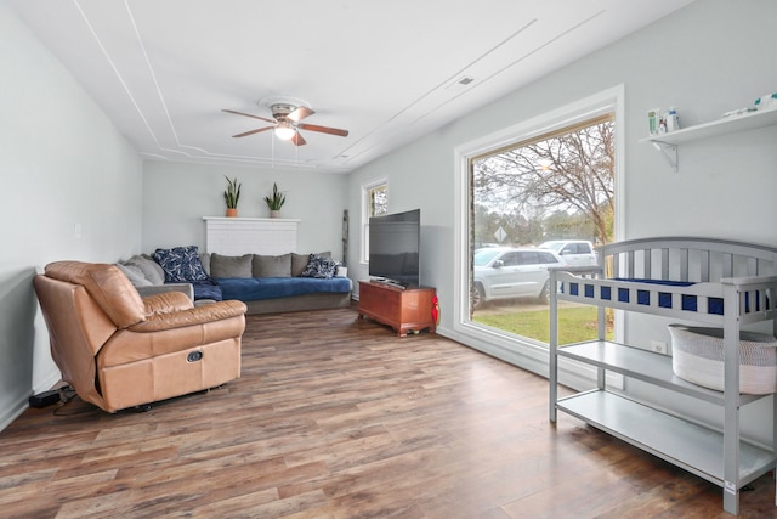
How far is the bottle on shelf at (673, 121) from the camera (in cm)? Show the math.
Opposite edges: (670, 108), (673, 131)
Real size ≈ 12.8 cm
Size in pixels = √((673 − 670)² + (131 − 108)²) = 23 px
Focal length ≈ 380 px
Distance from the camera = focal length × real size / size in pixels = 380 × 12.8 / 23 = 211.5 cm
